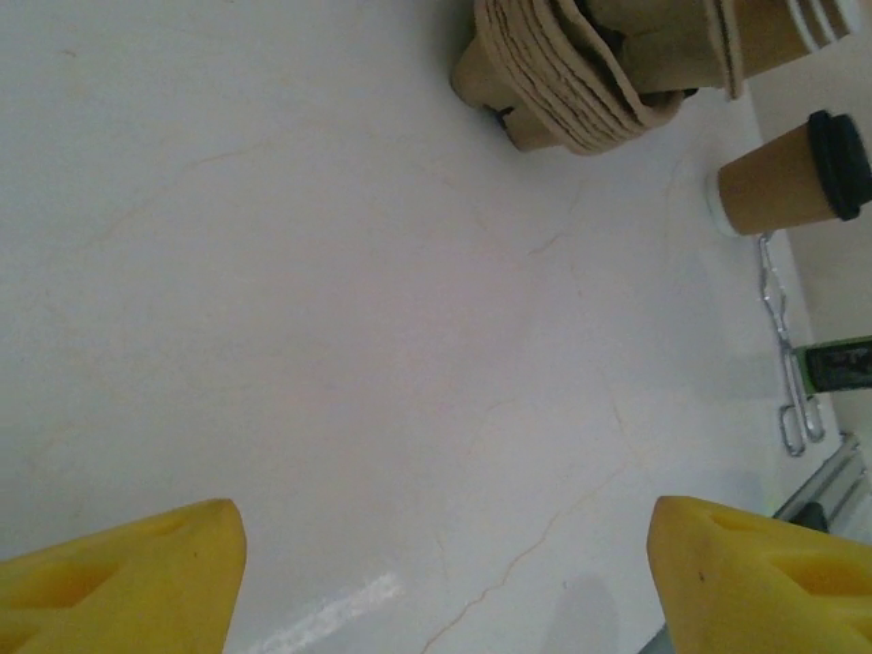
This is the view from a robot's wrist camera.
Q: State the distance between the gripper fingertips and the lidded coffee cup located at 784,181. Give it in inches.
A: 17.6 inches.
